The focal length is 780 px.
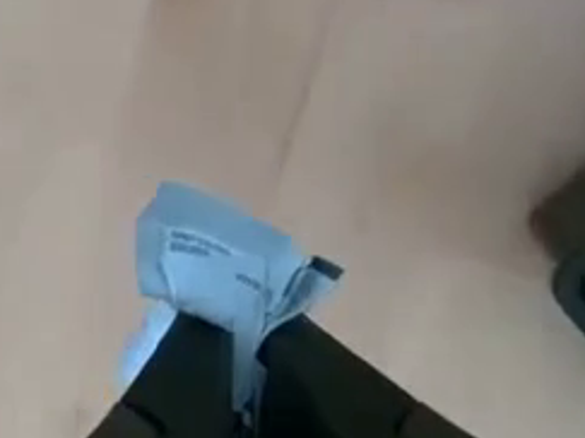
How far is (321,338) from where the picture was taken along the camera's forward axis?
0.313ft

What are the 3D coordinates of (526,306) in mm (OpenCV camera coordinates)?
(64, 24, 232)

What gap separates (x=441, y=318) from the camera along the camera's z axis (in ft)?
0.750

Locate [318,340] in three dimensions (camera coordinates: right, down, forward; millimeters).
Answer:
(3, 14, 94)

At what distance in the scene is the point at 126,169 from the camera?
202 mm

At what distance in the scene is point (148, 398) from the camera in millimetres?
75

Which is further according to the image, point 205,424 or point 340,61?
point 340,61

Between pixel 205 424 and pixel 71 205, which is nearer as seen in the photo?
pixel 205 424

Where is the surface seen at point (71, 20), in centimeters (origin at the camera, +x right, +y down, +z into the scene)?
(-5.6, -5.0, 18.9)

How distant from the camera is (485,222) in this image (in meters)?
0.222

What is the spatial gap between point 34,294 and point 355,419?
156mm

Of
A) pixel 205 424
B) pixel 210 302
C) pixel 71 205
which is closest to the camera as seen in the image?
pixel 205 424

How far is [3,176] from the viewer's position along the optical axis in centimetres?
19.8

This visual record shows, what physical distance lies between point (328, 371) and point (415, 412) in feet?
0.037

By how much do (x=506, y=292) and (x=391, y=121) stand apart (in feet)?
0.196

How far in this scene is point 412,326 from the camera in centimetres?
22.8

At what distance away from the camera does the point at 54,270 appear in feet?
0.679

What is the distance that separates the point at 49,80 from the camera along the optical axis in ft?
0.631

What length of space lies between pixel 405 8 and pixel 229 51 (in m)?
0.045

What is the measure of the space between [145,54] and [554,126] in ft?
0.357

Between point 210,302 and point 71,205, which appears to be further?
point 71,205

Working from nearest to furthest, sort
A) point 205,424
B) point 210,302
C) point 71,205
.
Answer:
point 205,424 → point 210,302 → point 71,205

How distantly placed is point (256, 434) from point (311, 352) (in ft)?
0.042
